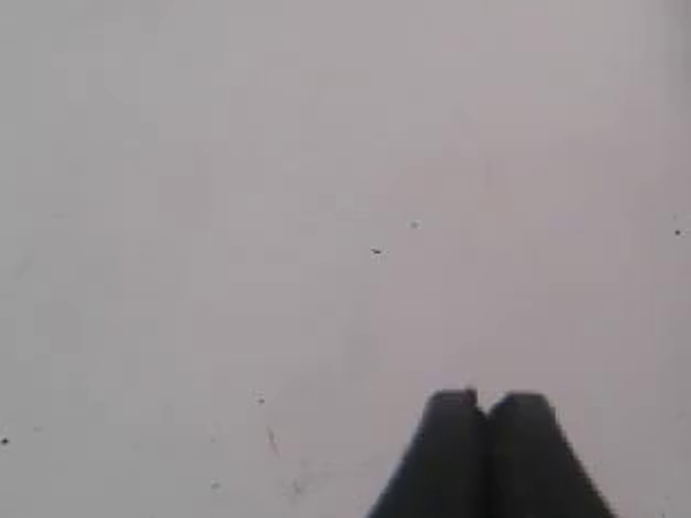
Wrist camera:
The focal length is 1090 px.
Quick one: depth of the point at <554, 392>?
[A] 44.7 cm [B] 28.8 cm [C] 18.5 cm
B
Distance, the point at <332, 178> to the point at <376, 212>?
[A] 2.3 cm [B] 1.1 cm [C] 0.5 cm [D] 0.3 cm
A
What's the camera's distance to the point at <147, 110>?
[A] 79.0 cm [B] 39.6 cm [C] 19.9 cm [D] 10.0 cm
B
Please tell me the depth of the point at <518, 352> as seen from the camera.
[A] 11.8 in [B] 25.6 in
A
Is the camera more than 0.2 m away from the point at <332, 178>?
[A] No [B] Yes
B
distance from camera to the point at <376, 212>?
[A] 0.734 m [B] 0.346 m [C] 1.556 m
B
